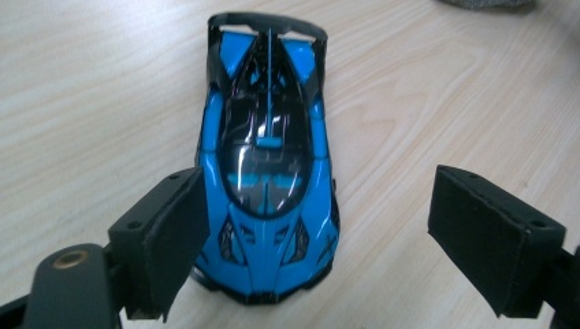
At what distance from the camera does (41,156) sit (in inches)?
5.69

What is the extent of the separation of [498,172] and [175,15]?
243mm

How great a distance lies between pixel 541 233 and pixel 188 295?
12.6 cm

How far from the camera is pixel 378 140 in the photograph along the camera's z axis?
0.188 m

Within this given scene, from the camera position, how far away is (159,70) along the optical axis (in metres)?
0.181

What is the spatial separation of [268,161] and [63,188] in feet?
0.324

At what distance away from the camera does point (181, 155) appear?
0.521ft

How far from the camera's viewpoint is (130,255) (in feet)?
0.202

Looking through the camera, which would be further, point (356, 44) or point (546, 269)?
point (356, 44)

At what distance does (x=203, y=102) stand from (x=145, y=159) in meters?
0.048

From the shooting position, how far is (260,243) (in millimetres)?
126

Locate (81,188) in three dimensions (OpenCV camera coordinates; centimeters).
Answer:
(-10.0, 1.1, 14.2)

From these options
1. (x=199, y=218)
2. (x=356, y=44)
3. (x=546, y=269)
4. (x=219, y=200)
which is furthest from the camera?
(x=356, y=44)

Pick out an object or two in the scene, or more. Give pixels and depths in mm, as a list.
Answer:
- blue toy car (270, 156): 139 mm

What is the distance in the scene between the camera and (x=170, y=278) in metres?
0.071

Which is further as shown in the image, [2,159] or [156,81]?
[156,81]

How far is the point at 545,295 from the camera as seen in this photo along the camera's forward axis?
0.064m

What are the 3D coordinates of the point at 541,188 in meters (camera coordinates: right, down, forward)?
(0.167, 0.016, 0.196)
